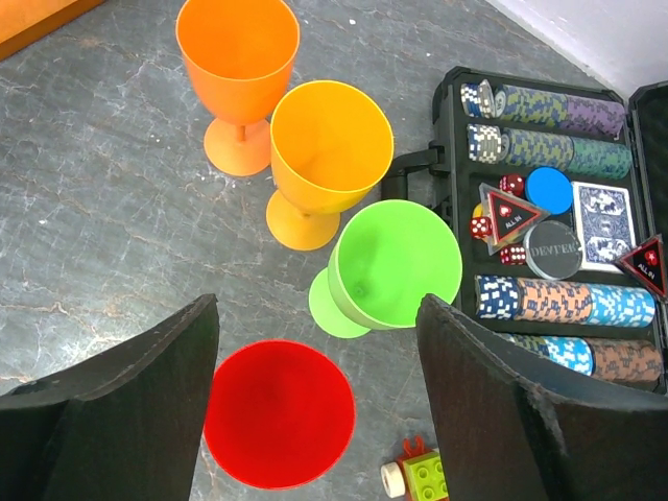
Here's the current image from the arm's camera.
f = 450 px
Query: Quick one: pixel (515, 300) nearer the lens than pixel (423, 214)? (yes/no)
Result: No.
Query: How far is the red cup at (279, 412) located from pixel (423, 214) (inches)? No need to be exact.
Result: 6 inches.
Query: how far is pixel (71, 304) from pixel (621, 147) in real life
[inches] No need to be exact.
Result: 22 inches.
